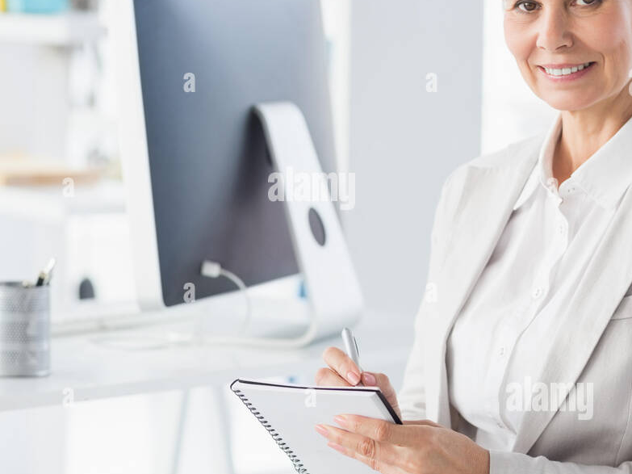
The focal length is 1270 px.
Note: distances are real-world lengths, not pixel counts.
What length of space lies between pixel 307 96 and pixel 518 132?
13.5 feet

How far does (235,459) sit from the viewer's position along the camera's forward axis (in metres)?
4.19

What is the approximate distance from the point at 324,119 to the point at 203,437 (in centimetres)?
62

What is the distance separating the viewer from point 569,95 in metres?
1.57

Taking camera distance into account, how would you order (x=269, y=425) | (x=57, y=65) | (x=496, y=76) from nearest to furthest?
(x=269, y=425)
(x=57, y=65)
(x=496, y=76)

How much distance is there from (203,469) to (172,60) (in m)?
0.81

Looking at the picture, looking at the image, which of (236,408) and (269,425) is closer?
(269,425)

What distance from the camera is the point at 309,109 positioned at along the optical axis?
7.05 ft

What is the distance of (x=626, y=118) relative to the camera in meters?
1.61

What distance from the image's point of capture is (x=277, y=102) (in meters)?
2.05

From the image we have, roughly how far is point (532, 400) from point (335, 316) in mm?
581

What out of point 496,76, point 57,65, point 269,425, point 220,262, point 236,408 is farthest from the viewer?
point 496,76

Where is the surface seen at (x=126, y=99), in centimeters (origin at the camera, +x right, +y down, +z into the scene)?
(-27, -20, 181)

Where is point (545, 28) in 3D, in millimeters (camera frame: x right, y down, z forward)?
(281, -255, 1558)

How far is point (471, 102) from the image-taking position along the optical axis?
257 centimetres

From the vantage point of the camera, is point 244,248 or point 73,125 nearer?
point 244,248

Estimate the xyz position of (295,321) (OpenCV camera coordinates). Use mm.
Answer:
(-36, 146, 2198)

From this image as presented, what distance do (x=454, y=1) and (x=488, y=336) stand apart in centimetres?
107

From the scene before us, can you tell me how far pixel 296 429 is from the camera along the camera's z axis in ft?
4.96

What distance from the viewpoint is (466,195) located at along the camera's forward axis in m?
1.78

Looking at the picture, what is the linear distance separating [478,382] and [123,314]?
0.76 m

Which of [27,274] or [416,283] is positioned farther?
[27,274]

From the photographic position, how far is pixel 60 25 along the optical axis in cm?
331
